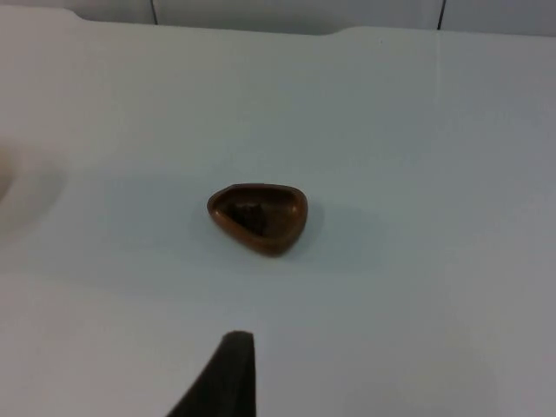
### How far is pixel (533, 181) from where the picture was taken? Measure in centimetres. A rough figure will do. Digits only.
53

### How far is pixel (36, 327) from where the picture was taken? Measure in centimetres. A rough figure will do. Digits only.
44

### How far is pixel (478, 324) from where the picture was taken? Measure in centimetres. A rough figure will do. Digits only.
43

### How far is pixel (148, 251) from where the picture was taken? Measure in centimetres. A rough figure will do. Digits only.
49

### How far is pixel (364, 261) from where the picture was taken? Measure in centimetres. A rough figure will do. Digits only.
47

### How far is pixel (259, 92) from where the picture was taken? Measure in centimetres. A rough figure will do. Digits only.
64

